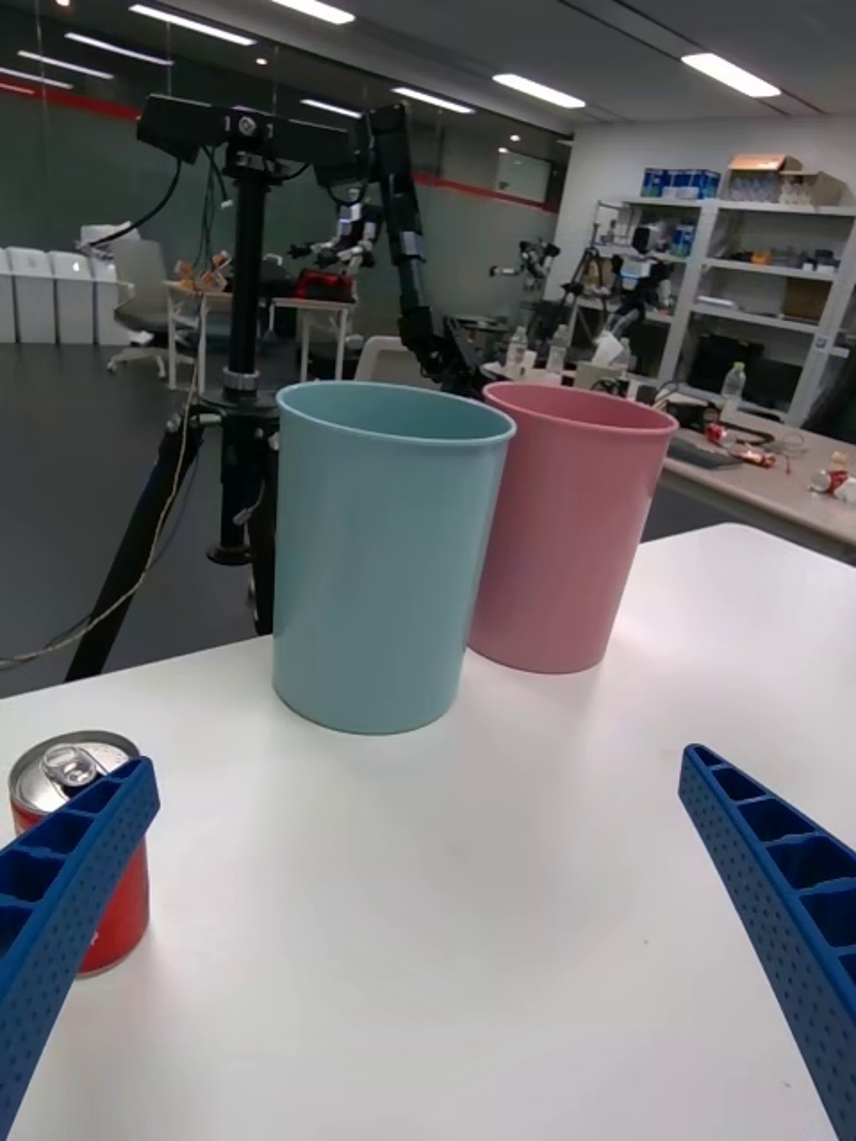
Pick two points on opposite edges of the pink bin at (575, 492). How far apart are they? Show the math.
Real size ≈ 26.6 cm
Opposite edges: (543, 671), (583, 390)
Size in pixels = √((583 − 543)² + (671 − 390)²) = 284 px
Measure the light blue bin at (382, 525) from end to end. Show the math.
Real size ≈ 26.6 cm
Opposite edges: (391, 732), (396, 386)
Size in pixels = √((396 − 391)² + (732 − 386)²) = 346 px
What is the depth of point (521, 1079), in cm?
29.0
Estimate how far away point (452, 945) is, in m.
0.349
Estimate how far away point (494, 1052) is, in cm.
30.0
